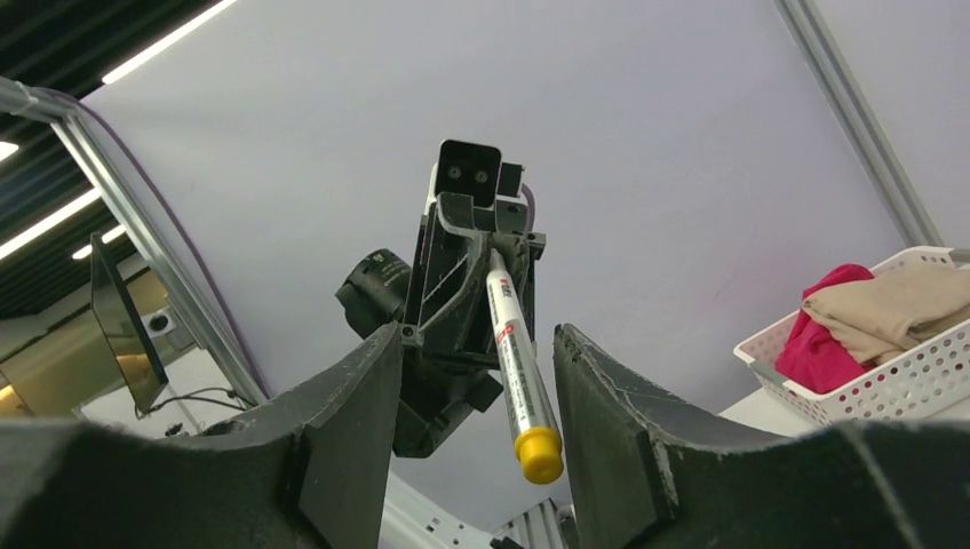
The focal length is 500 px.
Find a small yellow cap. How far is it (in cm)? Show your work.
Position in the image: (537, 443)
Opposite edges: (536, 427), (542, 484)
Apparent span = √((542 - 536)² + (484 - 427)²) = 57 px
Real span ≈ 1.1 cm
Distance from the camera = focal length × real span / apparent span = 500 × 1.1 / 57 = 9.6 cm
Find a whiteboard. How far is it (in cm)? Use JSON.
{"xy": [651, 100], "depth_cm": 75.9}
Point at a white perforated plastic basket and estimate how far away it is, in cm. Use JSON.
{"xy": [917, 383], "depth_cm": 52.1}
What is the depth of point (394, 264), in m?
0.369
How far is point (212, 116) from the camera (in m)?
0.756
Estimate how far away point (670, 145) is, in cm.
76.6
